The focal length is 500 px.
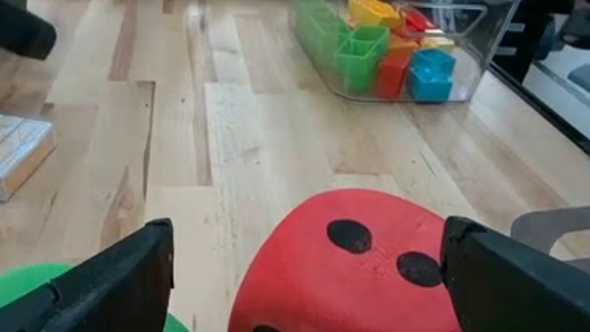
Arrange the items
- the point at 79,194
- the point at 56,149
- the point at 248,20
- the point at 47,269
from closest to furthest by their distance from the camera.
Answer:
the point at 47,269
the point at 79,194
the point at 56,149
the point at 248,20

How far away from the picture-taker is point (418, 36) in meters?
0.464

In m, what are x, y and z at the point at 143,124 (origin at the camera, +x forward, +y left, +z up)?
(0.388, 0.120, 0.032)

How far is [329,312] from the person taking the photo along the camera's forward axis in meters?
0.163

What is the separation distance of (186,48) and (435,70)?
0.252 metres

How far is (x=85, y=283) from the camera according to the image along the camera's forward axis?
0.073m

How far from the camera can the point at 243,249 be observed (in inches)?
11.48

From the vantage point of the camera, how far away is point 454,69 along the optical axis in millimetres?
480

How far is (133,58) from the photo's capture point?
487mm

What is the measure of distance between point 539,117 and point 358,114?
0.182 meters

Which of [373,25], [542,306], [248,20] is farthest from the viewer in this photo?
[248,20]

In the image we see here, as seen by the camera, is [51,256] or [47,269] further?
[51,256]

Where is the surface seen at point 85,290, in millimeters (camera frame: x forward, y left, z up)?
(70, 30, -18)

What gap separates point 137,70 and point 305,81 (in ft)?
0.533

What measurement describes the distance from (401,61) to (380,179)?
0.149 meters

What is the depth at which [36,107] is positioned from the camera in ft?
1.270

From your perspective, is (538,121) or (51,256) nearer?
(51,256)

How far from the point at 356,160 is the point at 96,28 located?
337mm

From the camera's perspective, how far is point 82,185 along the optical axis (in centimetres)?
31.8

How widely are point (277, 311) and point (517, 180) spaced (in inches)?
11.29

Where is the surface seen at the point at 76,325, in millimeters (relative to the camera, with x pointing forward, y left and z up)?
(62, 27, -20)

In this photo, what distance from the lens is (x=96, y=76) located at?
17.54 inches
